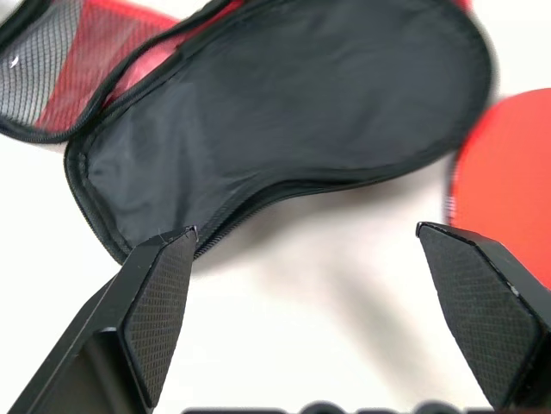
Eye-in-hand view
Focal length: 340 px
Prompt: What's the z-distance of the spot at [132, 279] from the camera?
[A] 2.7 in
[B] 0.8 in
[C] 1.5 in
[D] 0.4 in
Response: [A] 2.7 in

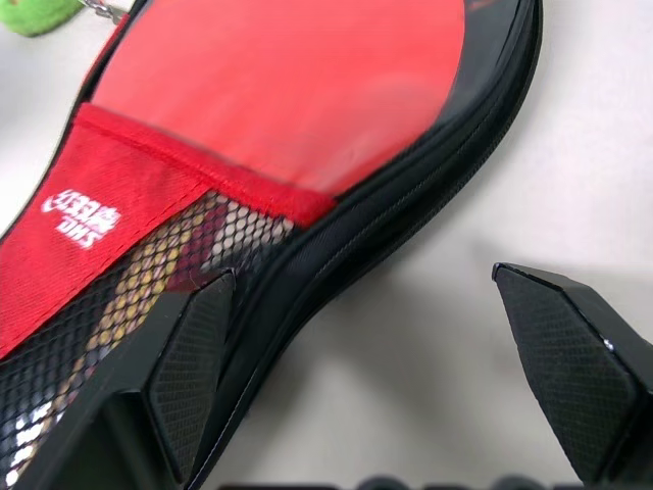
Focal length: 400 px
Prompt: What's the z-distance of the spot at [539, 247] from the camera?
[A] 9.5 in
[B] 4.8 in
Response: [B] 4.8 in

